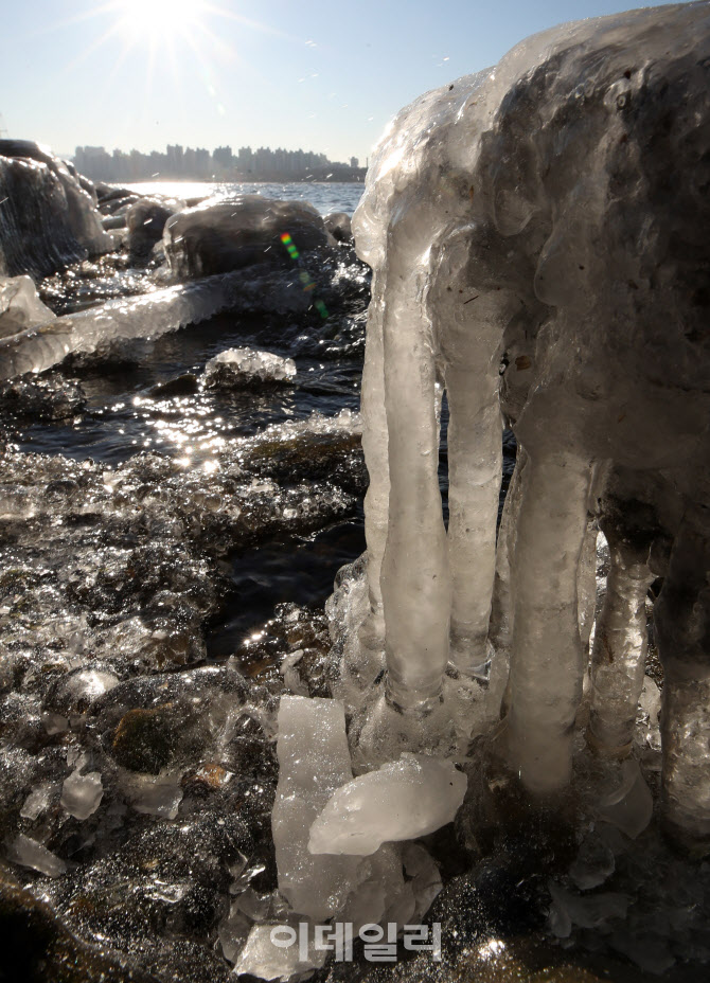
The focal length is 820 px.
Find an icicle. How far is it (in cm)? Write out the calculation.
Pixel: (413, 507)
Endpoints: (401, 256), (416, 704)
Size in pixels = √((416 - 401)² + (704 - 256)²) = 448 px
True size ≈ 31.9 cm
Depth = focal length × true size / size in pixels = 820 × 31.9 / 448 = 58.4 cm
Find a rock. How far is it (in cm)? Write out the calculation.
Pixel: (240, 235)
Endpoints: (165, 246), (322, 222)
Size in pixels = √((322 - 165)² + (246 - 222)²) = 159 px
True size ≈ 58.6 cm
Depth = focal length × true size / size in pixels = 820 × 58.6 / 159 = 302.2 cm
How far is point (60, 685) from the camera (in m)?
0.818
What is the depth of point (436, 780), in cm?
58.6
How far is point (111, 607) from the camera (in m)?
0.976
